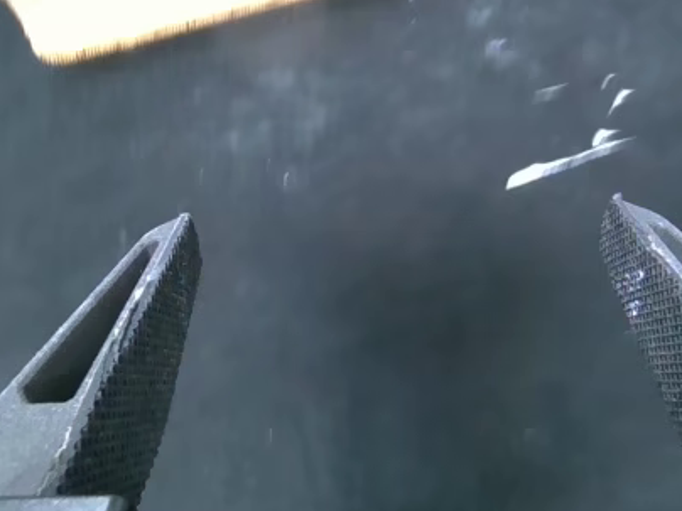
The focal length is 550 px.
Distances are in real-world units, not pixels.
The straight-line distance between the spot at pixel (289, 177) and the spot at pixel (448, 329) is 0.151 m.
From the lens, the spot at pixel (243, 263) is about 0.355 m away.
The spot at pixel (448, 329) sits 0.332 m from the camera.
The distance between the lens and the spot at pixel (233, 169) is 0.388 m.
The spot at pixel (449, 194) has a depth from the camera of 0.373 m.
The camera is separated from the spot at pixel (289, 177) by 0.383 m.
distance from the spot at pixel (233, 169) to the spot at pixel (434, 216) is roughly 0.145 m
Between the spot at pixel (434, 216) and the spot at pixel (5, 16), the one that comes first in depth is the spot at pixel (434, 216).
